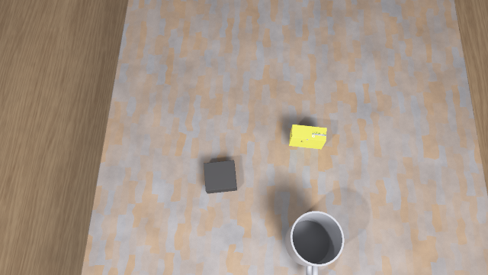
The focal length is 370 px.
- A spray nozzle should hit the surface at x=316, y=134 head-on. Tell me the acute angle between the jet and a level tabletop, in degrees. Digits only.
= 90
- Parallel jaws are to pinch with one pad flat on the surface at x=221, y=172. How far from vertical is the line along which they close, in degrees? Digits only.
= 0
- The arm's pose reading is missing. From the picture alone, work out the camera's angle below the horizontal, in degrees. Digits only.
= 71
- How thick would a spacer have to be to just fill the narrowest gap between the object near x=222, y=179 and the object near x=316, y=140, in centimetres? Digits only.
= 11.9
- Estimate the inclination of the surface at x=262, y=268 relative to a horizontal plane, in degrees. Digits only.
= 0
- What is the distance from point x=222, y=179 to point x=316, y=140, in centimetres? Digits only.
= 19.6
